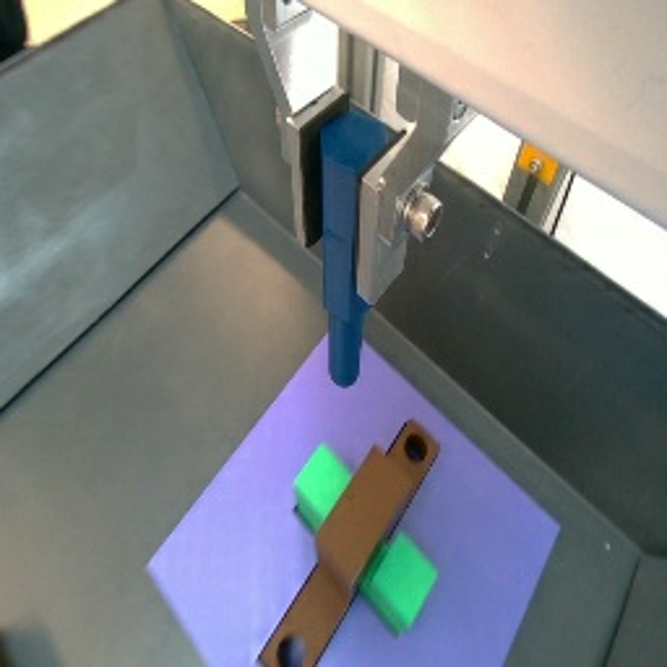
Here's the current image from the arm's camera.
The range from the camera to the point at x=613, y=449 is 34.4 centimetres.
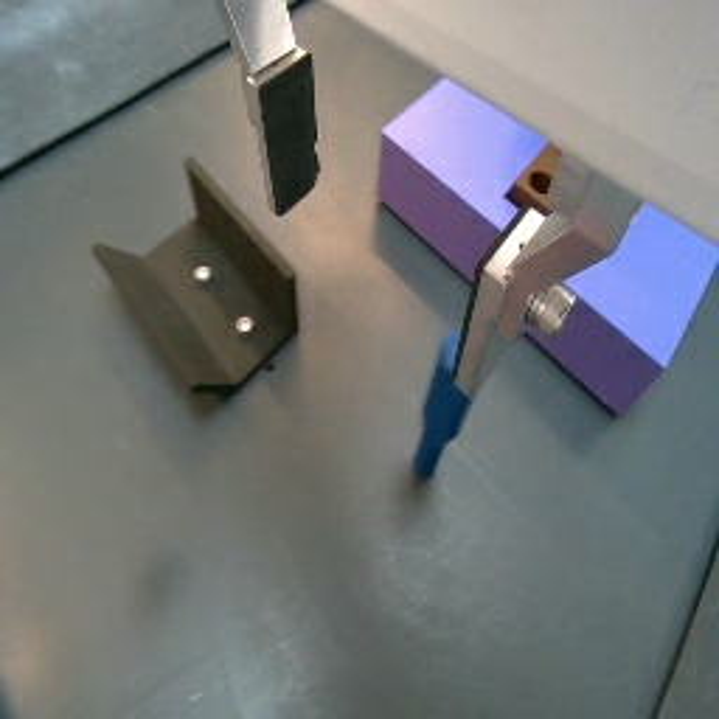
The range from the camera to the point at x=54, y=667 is 23.2 centimetres.
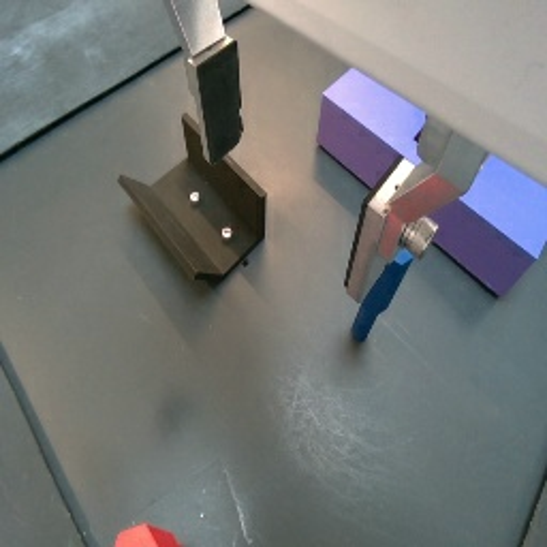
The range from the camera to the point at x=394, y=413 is 27.2 centimetres.
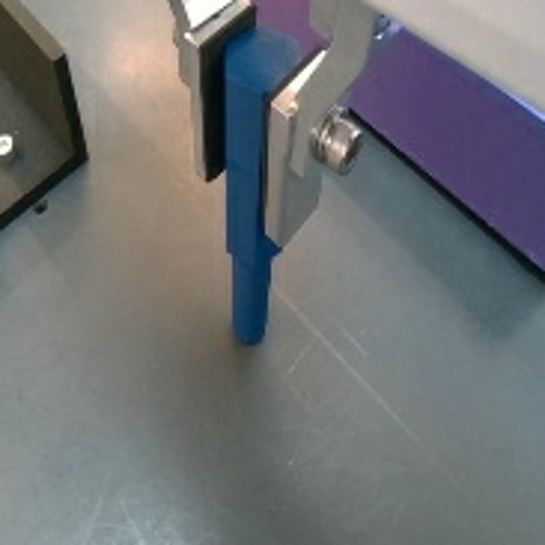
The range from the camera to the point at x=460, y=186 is 23.7 centimetres.
